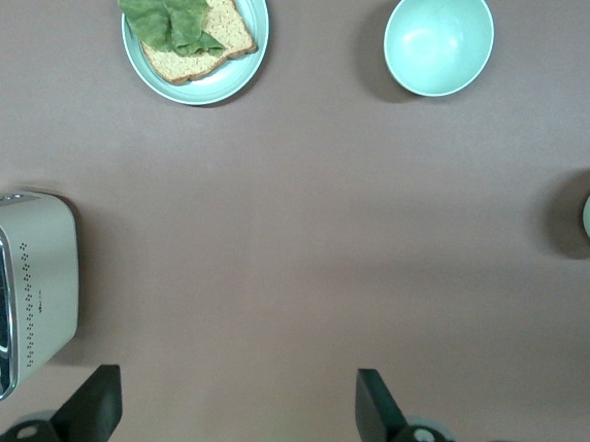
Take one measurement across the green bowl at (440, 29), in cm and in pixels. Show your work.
True span ≈ 13.3 cm
Opposite edges: (384, 42), (492, 42)
Span in pixels = 492 − 384 = 108 px
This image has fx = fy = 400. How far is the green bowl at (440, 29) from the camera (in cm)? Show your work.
Distance = focal length × true span ÷ span in pixels = 400 × 13.3 ÷ 108 = 49.3 cm
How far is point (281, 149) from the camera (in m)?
0.588
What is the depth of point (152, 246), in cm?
62.9
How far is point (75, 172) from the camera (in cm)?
60.8
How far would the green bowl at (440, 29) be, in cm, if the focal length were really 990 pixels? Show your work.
Distance = focal length × true span ÷ span in pixels = 990 × 13.3 ÷ 108 = 121.9 cm
